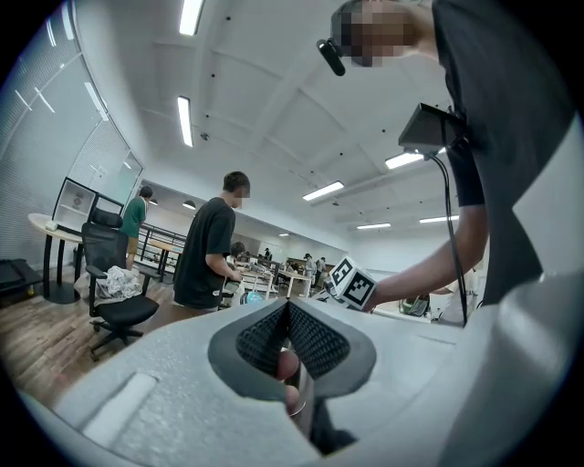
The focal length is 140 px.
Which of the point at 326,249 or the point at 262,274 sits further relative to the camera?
the point at 326,249

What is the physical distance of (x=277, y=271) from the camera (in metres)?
4.562

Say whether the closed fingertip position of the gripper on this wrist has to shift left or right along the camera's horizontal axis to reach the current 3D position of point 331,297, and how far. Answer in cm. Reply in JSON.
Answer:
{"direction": "right", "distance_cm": 8.1}

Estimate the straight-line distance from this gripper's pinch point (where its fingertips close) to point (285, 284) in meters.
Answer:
6.089

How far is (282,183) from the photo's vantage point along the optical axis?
15.257 feet

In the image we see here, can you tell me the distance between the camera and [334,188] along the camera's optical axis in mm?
2841

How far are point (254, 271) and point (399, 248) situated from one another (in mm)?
5303

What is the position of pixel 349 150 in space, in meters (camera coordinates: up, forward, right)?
(1.846, 2.727, 1.368)

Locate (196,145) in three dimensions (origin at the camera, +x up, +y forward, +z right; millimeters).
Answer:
(2565, 3226, -2753)

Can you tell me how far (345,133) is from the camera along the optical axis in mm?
2376

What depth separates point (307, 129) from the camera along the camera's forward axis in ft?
8.372

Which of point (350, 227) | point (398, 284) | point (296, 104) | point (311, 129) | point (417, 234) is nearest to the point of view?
point (398, 284)

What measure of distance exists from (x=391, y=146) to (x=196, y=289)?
3664mm

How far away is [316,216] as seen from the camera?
5570 mm

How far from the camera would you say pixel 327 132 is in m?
2.501

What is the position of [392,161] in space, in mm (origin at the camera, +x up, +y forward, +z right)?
(1080, 1697, 1586)

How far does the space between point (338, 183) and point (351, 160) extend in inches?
37.18

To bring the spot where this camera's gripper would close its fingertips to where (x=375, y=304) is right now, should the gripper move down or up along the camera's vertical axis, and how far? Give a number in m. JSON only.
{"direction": "down", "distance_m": 0.105}

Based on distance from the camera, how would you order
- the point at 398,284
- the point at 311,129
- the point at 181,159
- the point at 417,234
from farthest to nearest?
the point at 417,234 → the point at 181,159 → the point at 311,129 → the point at 398,284

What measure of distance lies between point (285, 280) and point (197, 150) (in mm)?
5807

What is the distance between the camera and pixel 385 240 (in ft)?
16.832

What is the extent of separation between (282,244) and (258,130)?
15.069 ft

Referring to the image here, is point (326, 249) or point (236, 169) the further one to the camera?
point (326, 249)

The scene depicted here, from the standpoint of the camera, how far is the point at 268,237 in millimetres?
5968

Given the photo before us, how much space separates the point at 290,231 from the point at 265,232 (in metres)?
1.480

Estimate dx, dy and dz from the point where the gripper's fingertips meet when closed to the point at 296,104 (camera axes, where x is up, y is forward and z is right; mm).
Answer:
(2481, 1953, 113)

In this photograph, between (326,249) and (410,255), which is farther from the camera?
(326,249)
